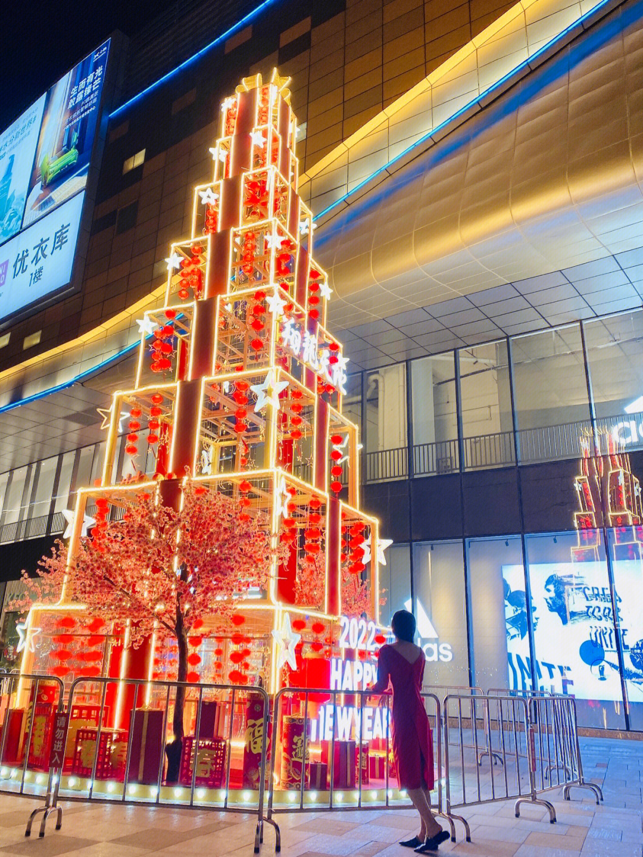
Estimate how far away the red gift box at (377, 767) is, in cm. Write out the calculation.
Opposite edges: (376, 751), (376, 779)
Real span ≈ 36.2 cm
Apparent span = 779 - 751 = 28 px
Focal length ≈ 630 px
Depth = focal length * real span / apparent span = 630 * 36.2 / 28 = 814.5 cm
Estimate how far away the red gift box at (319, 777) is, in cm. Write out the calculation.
Opposite edges: (318, 762), (318, 790)
Real span ≈ 32.6 cm
Apparent span = 790 - 762 = 28 px
Depth = focal length * real span / apparent span = 630 * 32.6 / 28 = 733.5 cm
